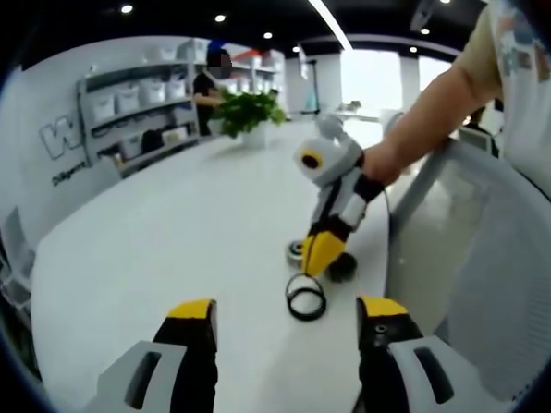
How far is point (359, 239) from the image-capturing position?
0.973 feet

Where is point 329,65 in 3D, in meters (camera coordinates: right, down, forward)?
(1.387, -3.771, 4.102)

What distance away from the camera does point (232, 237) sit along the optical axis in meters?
0.34

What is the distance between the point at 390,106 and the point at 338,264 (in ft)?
17.36

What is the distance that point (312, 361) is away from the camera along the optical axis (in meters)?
0.15

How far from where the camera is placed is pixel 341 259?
24.3 cm

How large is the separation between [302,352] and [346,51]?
5776 millimetres

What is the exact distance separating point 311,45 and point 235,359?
605.4 cm

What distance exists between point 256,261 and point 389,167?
9.29 inches

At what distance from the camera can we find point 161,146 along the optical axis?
1959 millimetres

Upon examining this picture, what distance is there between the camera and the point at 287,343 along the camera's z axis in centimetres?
17.0

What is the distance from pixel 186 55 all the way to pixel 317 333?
2.89 meters

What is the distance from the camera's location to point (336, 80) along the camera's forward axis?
13.895 ft

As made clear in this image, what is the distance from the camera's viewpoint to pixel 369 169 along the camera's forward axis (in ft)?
0.78

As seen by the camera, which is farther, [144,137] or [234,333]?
[144,137]

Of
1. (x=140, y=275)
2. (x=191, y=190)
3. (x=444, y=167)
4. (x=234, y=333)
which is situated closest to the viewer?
(x=234, y=333)

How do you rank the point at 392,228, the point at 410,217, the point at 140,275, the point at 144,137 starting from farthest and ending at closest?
the point at 144,137 → the point at 392,228 → the point at 410,217 → the point at 140,275

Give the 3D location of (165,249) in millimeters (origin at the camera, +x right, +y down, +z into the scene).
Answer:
(-209, 80, 323)

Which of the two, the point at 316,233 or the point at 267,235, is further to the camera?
the point at 267,235

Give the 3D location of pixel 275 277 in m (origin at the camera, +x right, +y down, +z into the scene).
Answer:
(-0.001, 0.095, 0.253)

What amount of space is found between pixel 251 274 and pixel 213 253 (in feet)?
0.28

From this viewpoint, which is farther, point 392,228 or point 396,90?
point 396,90

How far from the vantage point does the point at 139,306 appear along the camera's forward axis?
0.21 m
